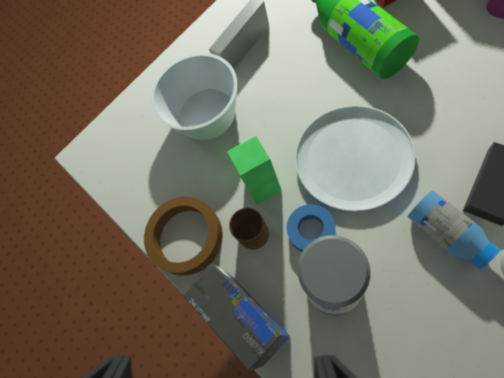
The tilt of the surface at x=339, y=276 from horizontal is 0°.
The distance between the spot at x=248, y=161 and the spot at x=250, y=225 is 4.2 in.
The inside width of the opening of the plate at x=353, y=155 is 5.9 in.
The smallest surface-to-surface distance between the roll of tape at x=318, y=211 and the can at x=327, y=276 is 0.4 in.
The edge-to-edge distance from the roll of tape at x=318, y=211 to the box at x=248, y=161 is 1.5 in.
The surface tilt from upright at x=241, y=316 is 90°.
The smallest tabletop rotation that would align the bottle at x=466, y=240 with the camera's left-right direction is 48°.
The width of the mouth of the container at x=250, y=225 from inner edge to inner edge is 1.6 in.
